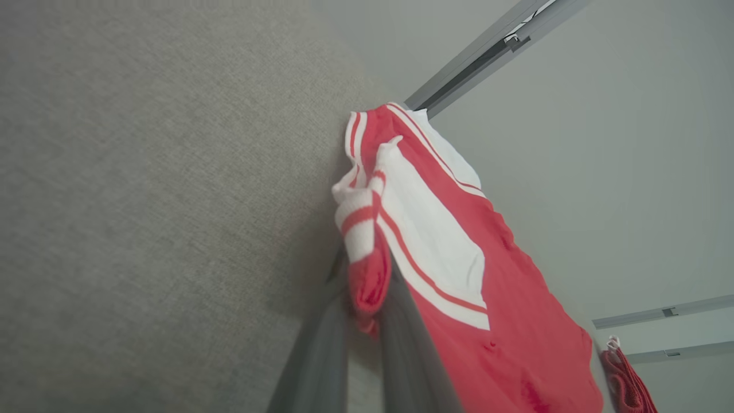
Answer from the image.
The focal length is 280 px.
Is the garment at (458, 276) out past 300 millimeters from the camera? no
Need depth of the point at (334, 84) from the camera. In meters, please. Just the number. 0.231
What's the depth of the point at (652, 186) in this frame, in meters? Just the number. 0.621
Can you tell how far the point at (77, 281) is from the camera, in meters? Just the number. 0.083
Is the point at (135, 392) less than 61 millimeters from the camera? no
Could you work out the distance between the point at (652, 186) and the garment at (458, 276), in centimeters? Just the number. 74.9
